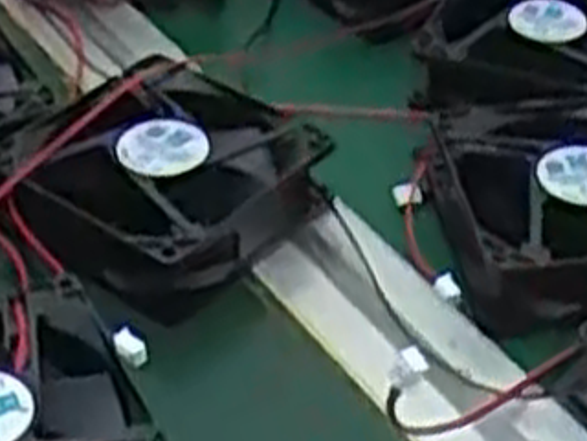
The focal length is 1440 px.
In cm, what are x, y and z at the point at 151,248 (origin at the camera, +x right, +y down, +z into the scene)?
(-4.0, 0.8, 41.0)

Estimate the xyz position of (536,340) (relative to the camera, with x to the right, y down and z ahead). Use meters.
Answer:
(0.071, 0.035, 0.422)

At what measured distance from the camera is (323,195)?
1.499ft

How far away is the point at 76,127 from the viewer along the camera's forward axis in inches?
17.86

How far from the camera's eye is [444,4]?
1.739 feet

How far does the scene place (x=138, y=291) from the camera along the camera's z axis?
1.388 feet

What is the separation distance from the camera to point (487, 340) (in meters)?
0.42

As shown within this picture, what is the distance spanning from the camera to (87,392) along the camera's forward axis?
0.37m

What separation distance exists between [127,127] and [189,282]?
5.7cm

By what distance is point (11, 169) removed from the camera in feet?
1.44

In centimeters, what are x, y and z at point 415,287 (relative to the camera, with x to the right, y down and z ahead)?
(3.7, 2.0, 43.3)

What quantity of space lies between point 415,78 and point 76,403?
193 mm

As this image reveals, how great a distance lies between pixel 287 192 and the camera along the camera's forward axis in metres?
0.45

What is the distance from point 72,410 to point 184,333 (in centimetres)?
6.1

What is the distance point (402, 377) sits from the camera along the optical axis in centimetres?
31.5
